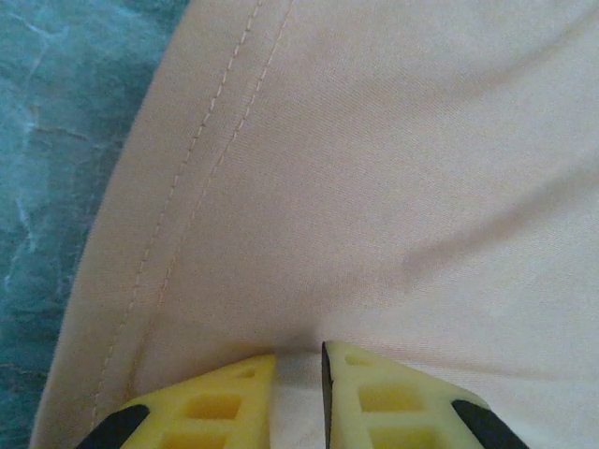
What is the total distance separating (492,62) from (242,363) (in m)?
0.104

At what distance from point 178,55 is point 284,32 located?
0.023 metres

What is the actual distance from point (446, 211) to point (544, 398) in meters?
0.095

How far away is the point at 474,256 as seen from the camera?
11.5 centimetres

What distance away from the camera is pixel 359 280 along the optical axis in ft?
0.328

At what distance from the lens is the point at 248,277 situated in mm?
88

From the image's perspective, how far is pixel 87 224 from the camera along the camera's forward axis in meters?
0.072

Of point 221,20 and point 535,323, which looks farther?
point 535,323

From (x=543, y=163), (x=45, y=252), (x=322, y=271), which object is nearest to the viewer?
(x=45, y=252)

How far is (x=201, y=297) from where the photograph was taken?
86 mm

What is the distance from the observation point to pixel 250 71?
0.260ft

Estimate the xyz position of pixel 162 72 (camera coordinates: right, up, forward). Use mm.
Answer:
(-26, 30, 71)

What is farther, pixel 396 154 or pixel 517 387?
pixel 517 387

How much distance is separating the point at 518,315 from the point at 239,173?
111 mm

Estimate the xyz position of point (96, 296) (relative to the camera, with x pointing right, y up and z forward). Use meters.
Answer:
(-0.041, -0.015, 0.076)

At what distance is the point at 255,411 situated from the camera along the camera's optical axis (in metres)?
0.066

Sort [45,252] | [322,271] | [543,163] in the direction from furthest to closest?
[543,163], [322,271], [45,252]

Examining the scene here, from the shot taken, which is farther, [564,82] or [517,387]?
[517,387]

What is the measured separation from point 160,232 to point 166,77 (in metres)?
0.032

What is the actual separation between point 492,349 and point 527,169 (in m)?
0.062

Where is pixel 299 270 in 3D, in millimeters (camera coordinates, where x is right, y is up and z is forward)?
(1, -11, 92)

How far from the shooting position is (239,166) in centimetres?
8.3

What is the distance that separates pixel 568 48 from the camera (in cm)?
11.1
